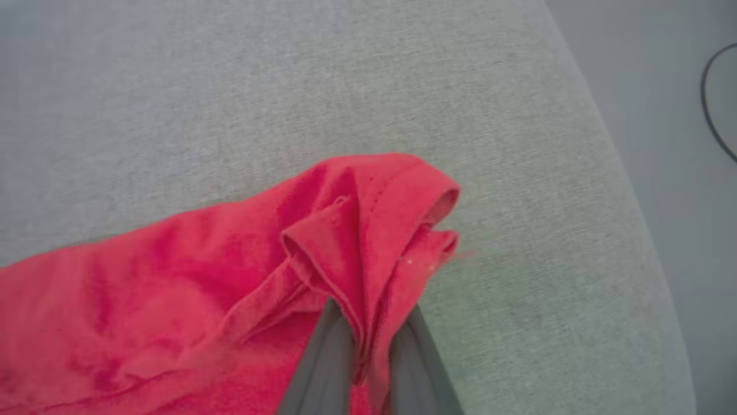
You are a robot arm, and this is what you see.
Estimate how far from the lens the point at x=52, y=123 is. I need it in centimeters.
Approx. 17.4 cm.
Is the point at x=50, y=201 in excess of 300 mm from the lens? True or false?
False.
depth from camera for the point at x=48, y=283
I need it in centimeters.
Approx. 15.0 cm.
